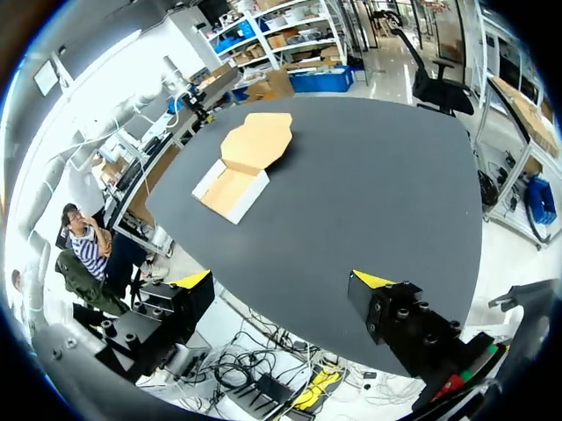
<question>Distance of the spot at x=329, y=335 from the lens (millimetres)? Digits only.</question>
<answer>242</answer>
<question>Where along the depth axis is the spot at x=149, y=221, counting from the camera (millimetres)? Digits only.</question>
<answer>1439</answer>
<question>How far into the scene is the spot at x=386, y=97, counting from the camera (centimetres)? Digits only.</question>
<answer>160.4</answer>
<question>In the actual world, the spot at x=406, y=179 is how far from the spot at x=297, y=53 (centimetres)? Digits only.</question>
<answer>333.7</answer>
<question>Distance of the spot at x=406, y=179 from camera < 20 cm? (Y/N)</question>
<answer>N</answer>
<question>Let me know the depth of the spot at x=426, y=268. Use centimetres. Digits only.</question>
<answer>23.2</answer>
